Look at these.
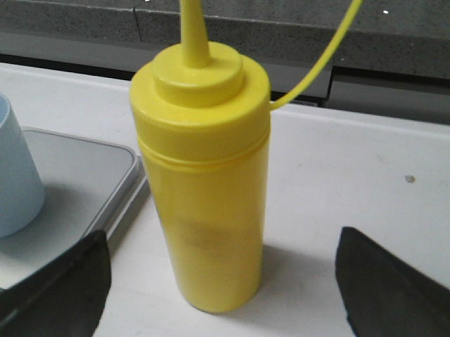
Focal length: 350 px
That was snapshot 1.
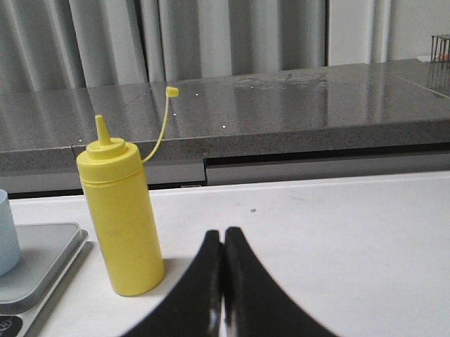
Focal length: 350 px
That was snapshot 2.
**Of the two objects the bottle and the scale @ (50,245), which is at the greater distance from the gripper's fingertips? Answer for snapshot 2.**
the scale

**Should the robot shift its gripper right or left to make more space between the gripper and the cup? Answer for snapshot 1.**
right

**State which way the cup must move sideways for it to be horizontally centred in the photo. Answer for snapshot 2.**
right

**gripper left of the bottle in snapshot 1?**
no

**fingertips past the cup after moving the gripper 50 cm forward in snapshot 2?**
yes

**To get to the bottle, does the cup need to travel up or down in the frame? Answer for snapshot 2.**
up

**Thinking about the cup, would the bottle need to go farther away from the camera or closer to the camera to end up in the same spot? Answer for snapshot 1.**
farther

